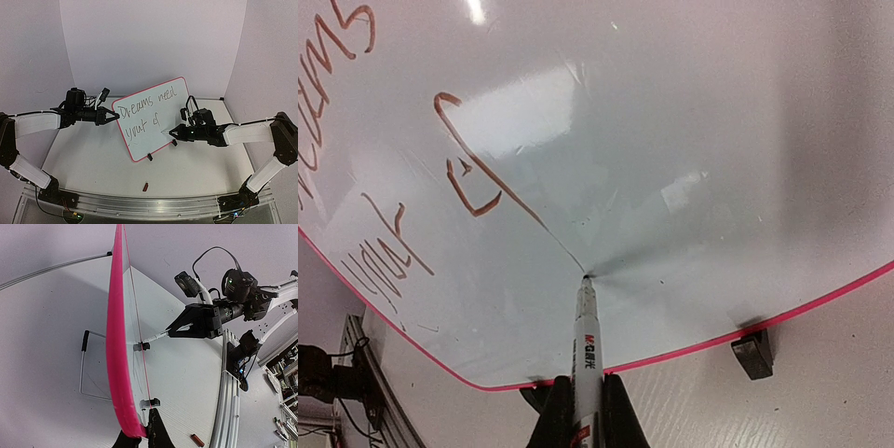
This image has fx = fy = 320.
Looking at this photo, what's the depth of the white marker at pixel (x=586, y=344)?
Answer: 10.3 cm
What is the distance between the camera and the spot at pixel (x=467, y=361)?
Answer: 22.6 cm
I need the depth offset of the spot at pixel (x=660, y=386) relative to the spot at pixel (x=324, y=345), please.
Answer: -33.5 cm
